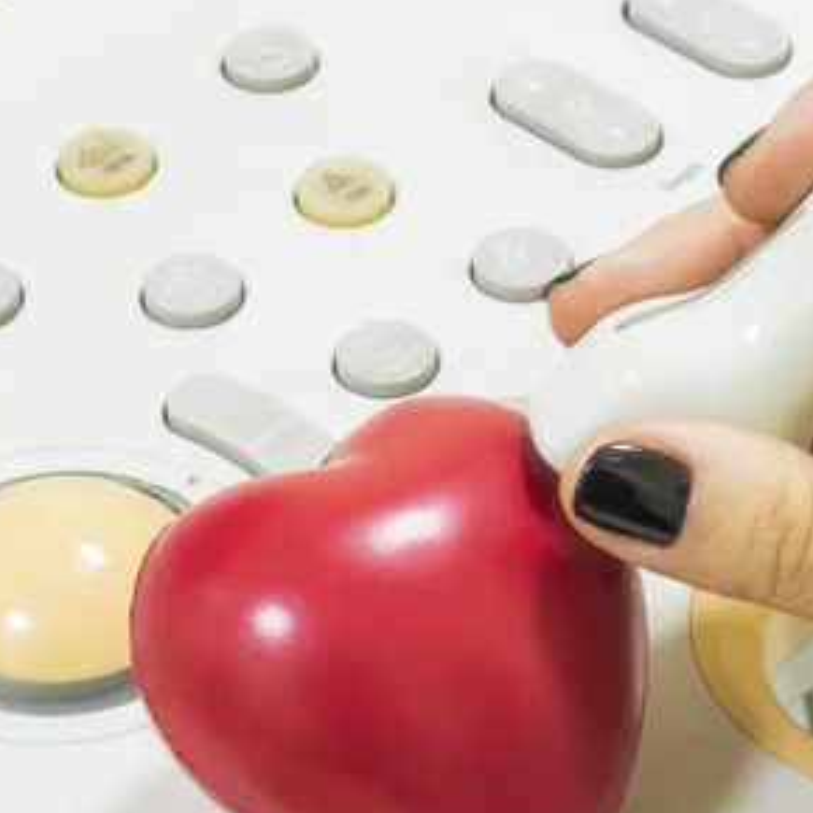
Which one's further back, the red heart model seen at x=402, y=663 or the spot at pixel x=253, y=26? the spot at pixel x=253, y=26
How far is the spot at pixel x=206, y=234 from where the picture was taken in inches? 20.3 inches
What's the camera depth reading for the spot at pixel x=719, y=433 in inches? 16.2 inches
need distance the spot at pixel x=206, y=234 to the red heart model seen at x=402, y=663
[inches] 5.1 inches
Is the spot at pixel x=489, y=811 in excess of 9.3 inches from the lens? yes
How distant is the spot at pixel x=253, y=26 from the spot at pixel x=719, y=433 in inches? 7.3 inches
